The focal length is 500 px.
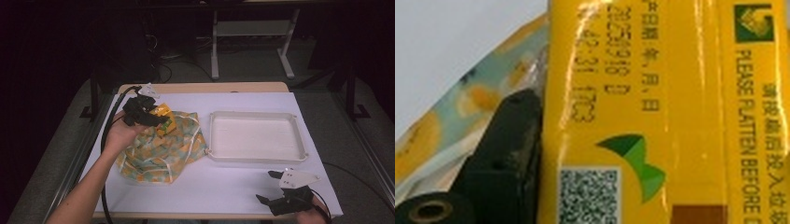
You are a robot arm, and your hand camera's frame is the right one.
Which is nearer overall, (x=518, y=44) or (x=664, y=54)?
(x=664, y=54)

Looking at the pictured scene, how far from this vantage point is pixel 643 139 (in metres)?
0.08

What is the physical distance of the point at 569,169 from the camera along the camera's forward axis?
8.3cm

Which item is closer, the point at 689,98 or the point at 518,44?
the point at 689,98

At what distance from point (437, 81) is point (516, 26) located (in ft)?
0.19

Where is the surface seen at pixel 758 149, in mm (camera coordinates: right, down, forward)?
(27, 6, 82)

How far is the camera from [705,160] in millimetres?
82

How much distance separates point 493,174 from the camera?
7.2cm

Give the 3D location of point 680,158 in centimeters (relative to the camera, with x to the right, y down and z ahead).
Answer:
(1.4, 0.8, 8.2)

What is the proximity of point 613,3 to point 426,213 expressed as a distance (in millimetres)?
48

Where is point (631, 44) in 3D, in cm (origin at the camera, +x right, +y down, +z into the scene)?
(0.7, -1.2, 8.8)

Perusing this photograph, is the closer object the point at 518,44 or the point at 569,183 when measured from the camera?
the point at 569,183

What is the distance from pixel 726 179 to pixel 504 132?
3.7cm

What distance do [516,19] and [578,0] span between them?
0.23 metres

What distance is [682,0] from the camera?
90 mm

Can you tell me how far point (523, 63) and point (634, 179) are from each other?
0.17m

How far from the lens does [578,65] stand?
8.8 centimetres

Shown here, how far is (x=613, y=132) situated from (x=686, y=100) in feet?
0.04

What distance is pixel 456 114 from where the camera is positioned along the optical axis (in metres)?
0.27

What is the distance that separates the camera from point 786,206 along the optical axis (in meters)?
0.08

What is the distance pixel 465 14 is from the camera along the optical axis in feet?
1.05
